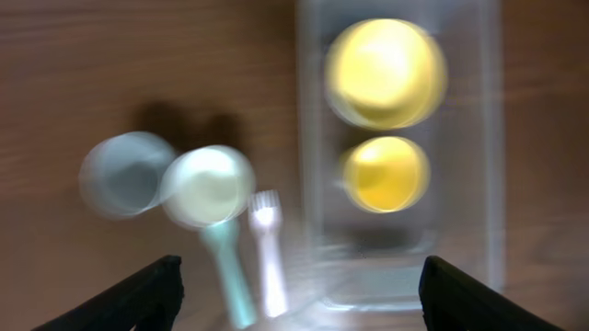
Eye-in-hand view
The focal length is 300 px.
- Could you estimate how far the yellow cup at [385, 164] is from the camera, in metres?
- 0.331 m
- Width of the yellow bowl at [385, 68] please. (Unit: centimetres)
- 15.9 cm
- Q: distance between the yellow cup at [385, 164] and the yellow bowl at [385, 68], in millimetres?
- 111 mm
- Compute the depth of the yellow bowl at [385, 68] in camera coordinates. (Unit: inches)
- 13.5 in
